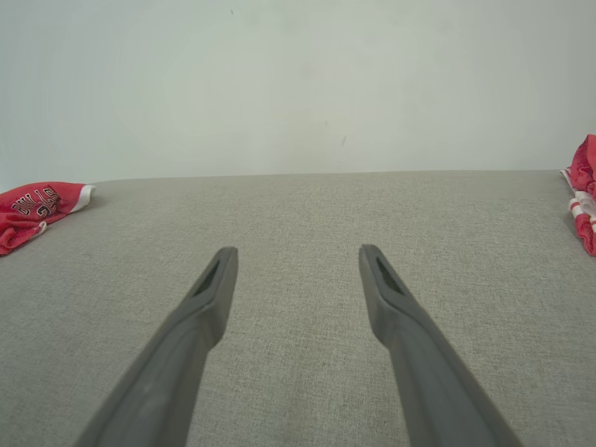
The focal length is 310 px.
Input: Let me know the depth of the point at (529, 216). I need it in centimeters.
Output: That's 28.1 centimeters.
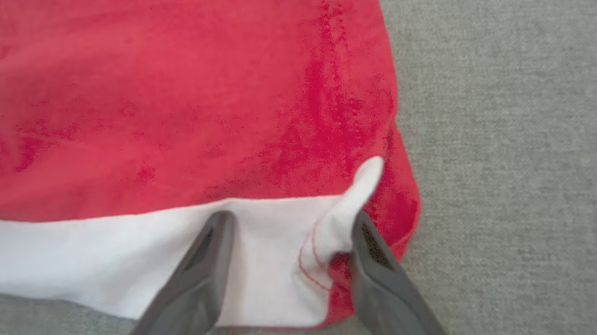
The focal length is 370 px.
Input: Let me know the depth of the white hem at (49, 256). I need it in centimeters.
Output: That's 11.2 centimeters.
